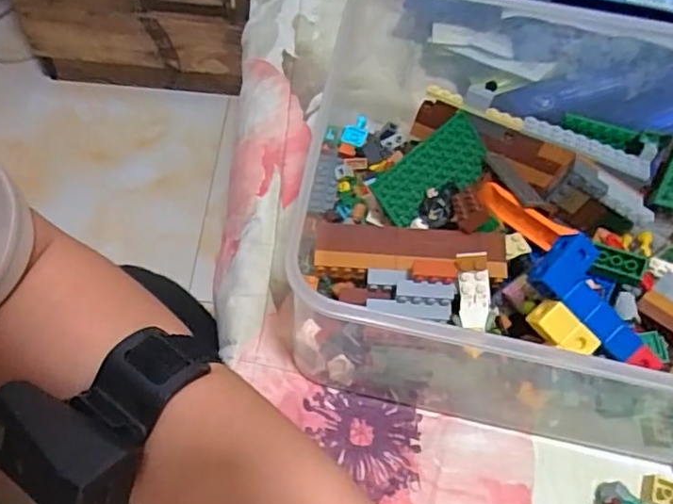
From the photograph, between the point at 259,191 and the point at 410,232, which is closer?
the point at 410,232

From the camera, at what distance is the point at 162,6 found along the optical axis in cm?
94.6

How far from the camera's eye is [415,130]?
1.408 feet

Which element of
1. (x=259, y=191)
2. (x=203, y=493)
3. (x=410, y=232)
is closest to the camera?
(x=203, y=493)

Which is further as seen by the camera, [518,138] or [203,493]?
[518,138]

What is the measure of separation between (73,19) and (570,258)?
933 mm

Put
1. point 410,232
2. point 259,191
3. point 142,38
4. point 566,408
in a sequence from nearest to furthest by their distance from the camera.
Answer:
1. point 566,408
2. point 410,232
3. point 259,191
4. point 142,38

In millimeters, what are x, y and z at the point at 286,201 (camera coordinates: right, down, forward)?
(-37, -35, 422)

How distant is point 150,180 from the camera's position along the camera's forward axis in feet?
3.31

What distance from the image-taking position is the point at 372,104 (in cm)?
48.2

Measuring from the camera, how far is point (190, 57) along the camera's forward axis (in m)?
1.02

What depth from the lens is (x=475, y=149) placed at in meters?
0.41

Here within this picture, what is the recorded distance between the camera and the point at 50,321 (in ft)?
0.88

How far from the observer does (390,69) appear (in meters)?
0.51

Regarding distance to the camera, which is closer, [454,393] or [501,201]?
[454,393]

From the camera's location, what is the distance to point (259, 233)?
41.0 cm

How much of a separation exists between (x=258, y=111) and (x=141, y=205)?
1.932ft

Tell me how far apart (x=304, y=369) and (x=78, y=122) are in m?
0.88

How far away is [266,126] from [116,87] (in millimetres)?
764

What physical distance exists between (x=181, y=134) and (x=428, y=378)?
0.84 meters

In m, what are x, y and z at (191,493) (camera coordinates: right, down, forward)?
(-0.058, 0.096, 0.227)

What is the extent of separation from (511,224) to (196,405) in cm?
24.3

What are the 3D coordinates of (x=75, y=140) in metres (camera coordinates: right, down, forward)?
(-0.467, -0.197, 1.046)
